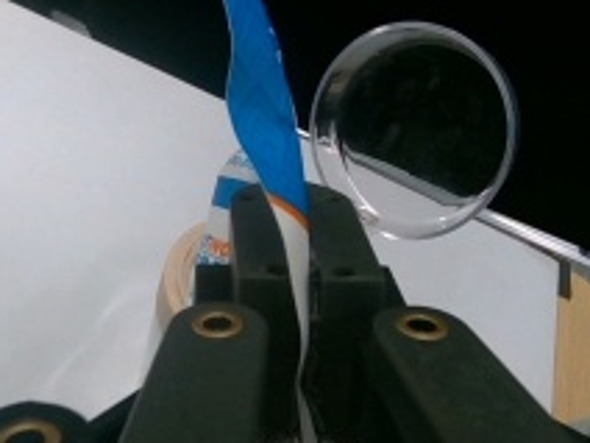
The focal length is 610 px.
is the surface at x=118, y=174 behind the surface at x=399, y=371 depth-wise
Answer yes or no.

Yes

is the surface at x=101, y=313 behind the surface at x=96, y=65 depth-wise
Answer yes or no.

No

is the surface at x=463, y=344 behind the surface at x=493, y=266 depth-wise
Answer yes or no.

No

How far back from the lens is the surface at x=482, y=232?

464 mm

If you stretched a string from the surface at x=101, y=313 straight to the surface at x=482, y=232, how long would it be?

291 mm

